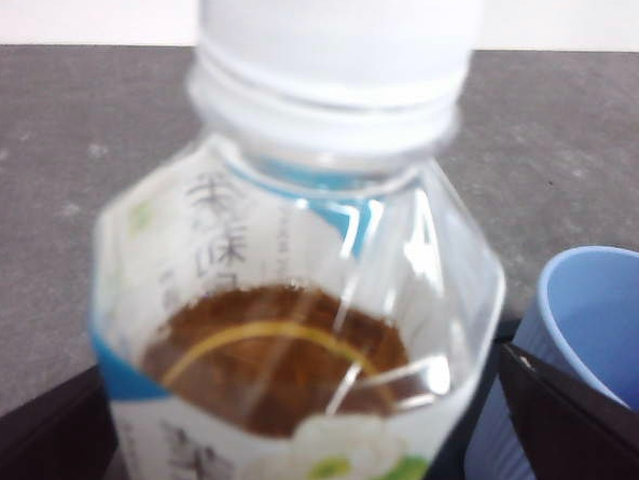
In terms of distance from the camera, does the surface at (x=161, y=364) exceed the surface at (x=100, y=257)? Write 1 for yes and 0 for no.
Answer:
0
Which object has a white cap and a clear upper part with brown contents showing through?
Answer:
A plastic drink bottle
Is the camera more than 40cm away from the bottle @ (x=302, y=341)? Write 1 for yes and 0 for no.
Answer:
0
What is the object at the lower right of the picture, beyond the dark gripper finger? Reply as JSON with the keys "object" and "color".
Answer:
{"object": "cup", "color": "light blue"}
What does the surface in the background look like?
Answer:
It is a dark grey surface with some lighter marks on it.
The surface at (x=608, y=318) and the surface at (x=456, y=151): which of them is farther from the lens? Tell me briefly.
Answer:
The surface at (x=456, y=151).
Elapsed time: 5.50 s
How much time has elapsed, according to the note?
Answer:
The elapsed time is 5.50 s.
